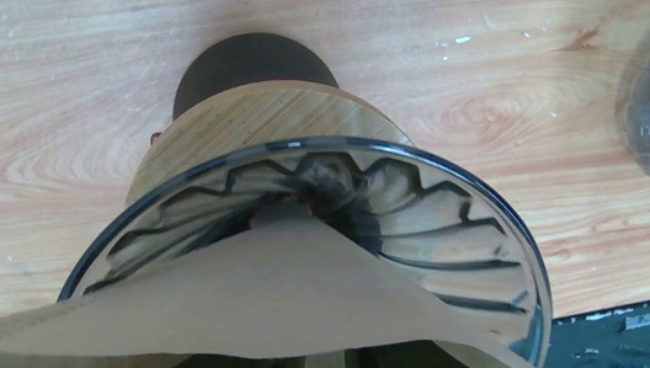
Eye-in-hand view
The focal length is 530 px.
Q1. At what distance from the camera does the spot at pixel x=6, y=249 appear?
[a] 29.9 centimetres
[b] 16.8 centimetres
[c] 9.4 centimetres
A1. a

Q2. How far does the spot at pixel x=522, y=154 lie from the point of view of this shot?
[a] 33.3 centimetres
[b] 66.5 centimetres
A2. a

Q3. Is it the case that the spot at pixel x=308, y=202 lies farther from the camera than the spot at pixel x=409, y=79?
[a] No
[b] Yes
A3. a

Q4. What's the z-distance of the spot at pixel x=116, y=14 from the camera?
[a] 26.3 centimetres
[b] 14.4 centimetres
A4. a

